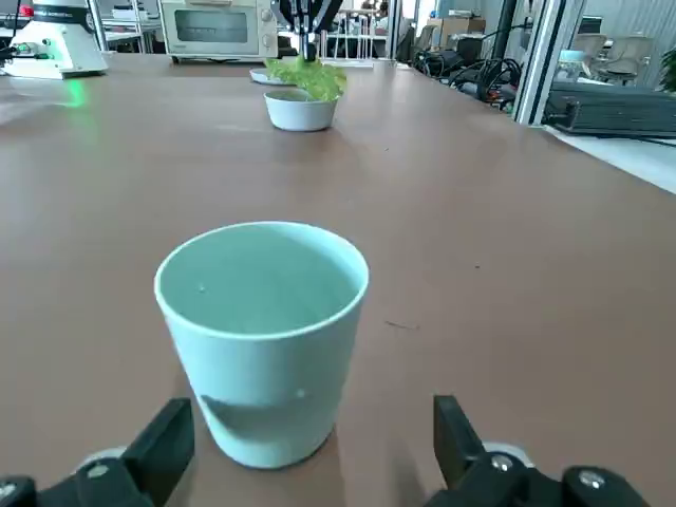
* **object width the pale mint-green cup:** 66 millimeters.
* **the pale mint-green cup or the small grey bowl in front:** The pale mint-green cup.
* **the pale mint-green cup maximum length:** 100 millimeters.
